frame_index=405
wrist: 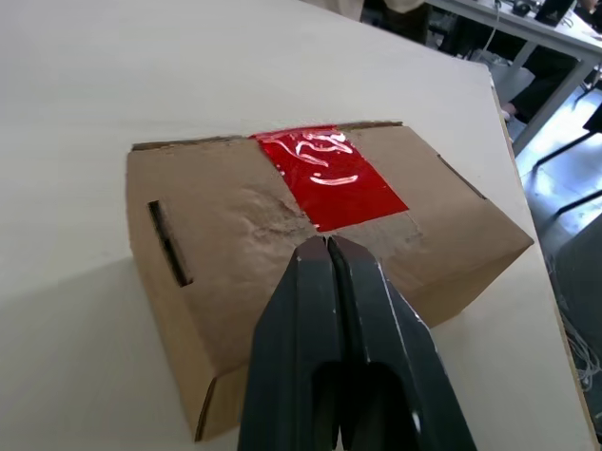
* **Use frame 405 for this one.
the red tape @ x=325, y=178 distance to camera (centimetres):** 14
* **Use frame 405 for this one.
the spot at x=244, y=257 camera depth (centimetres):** 11
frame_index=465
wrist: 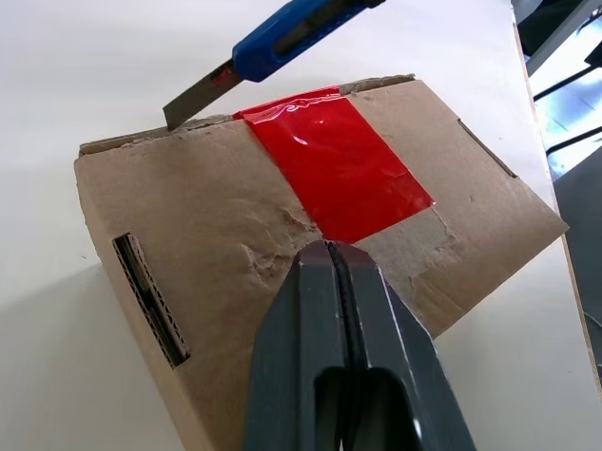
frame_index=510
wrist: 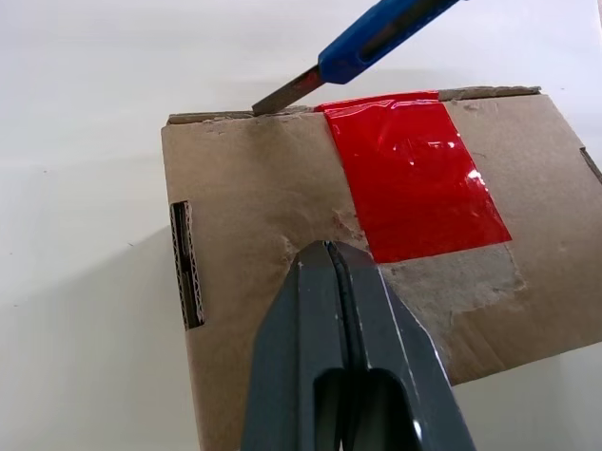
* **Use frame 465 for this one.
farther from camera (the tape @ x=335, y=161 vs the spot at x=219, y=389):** tape @ x=335, y=161
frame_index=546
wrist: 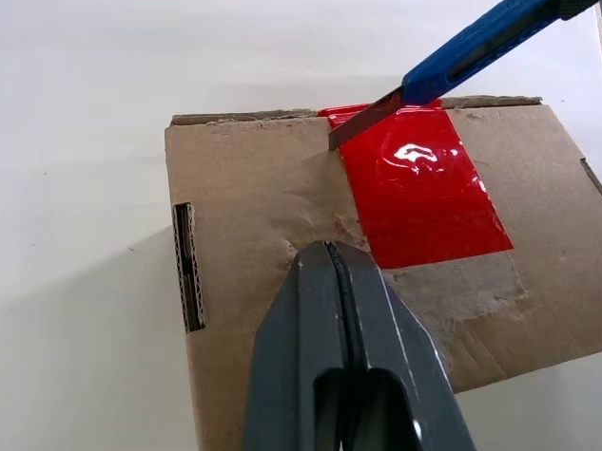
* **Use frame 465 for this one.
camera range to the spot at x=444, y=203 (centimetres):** 14
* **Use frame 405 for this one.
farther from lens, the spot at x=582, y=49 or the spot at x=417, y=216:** spot at x=582, y=49
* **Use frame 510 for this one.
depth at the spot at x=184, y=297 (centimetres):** 10
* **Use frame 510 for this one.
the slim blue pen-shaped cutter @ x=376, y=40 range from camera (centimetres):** 10
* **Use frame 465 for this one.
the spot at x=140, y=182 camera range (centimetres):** 11
